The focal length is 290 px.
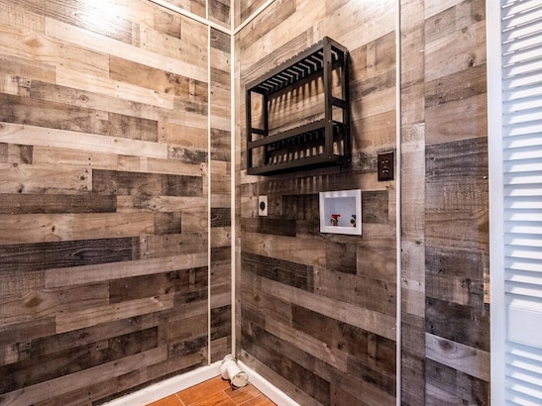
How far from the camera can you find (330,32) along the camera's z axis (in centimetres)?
146

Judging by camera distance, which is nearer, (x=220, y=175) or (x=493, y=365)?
(x=493, y=365)

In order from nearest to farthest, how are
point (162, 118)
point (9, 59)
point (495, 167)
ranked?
1. point (495, 167)
2. point (9, 59)
3. point (162, 118)

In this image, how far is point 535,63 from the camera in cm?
87

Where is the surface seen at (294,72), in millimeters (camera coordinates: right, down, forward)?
(126, -699, 1584)

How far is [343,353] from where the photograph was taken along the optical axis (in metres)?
1.41

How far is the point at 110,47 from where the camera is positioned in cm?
165

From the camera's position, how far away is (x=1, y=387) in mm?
1356

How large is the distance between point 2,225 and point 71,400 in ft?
3.19

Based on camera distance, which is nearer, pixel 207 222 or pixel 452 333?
pixel 452 333

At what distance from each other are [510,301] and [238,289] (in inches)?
60.9

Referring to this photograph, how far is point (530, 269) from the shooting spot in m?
0.88

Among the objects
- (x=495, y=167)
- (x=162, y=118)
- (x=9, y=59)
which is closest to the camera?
(x=495, y=167)

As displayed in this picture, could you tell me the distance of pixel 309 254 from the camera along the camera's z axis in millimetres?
1562

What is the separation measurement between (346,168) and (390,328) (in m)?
0.72

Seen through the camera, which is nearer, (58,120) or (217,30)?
(58,120)

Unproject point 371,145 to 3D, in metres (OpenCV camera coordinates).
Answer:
(0.44, -0.25, 1.29)

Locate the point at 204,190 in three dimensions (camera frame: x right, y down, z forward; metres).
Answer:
(-0.45, -0.08, 1.98)

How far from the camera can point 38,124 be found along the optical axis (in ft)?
4.76

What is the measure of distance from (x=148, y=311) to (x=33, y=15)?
1671 mm

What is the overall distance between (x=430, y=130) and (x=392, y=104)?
7.9 inches

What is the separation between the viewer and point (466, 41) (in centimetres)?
102

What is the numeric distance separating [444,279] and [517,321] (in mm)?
223
